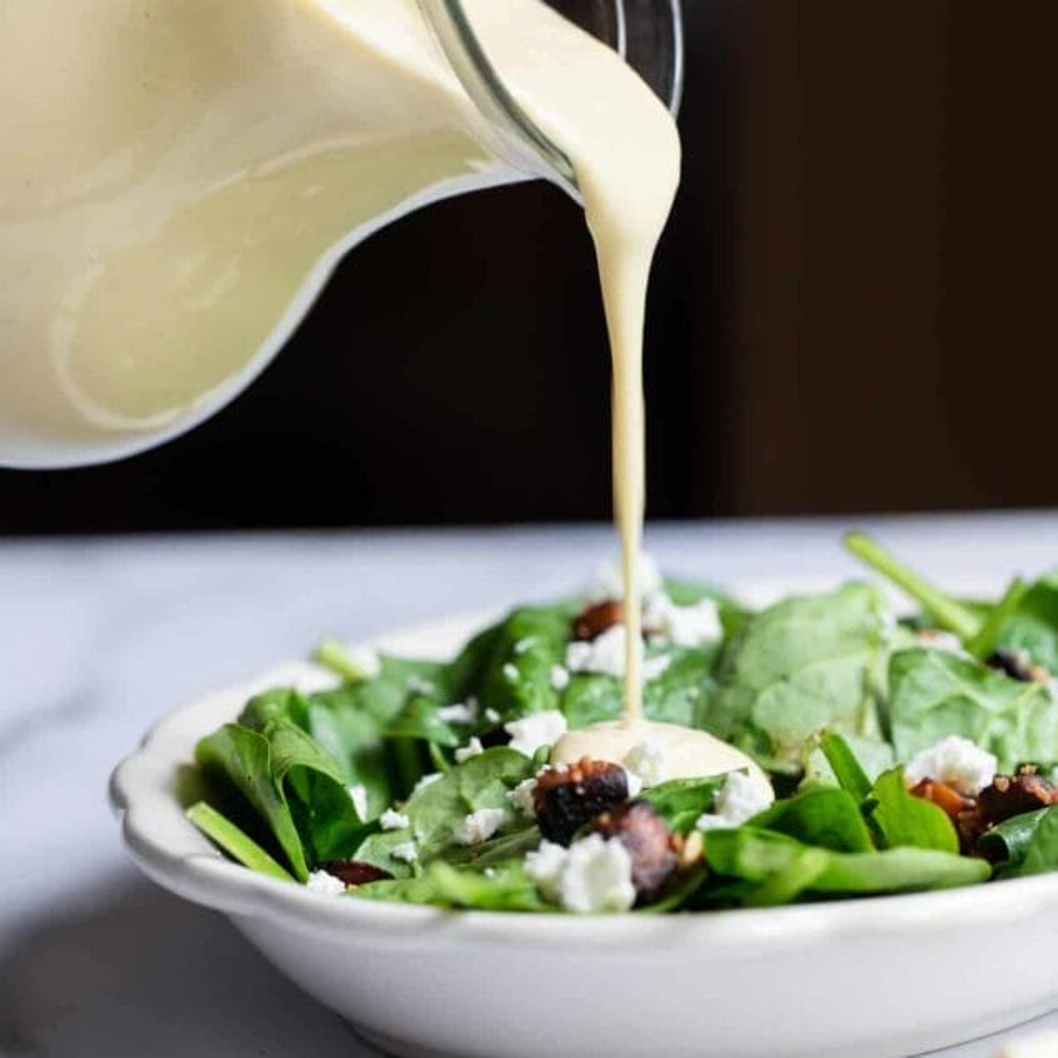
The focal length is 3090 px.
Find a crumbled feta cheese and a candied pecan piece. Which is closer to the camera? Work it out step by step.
Crumbled feta cheese: pixel (953, 765), depth ≈ 62.4 cm
Candied pecan piece: pixel (577, 797), depth ≈ 55.5 cm
Compare the depths: 55.5 < 62.4
Answer: candied pecan piece
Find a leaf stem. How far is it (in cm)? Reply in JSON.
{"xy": [915, 587], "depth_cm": 75.8}
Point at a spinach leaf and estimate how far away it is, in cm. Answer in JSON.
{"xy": [835, 870], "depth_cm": 52.7}
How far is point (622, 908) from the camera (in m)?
0.522
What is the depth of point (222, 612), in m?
0.940
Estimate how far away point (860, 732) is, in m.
0.683
